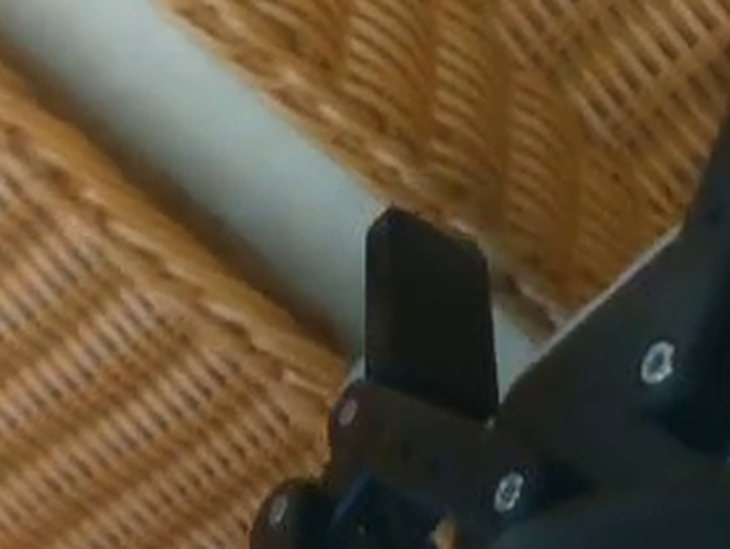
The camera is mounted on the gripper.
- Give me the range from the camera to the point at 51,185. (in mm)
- 326 mm
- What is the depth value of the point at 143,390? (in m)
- 0.424 m
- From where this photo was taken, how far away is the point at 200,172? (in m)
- 0.400 m
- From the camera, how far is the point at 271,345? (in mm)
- 348 mm
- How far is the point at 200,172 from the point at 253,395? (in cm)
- 6.4 cm
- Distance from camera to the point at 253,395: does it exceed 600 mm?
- no
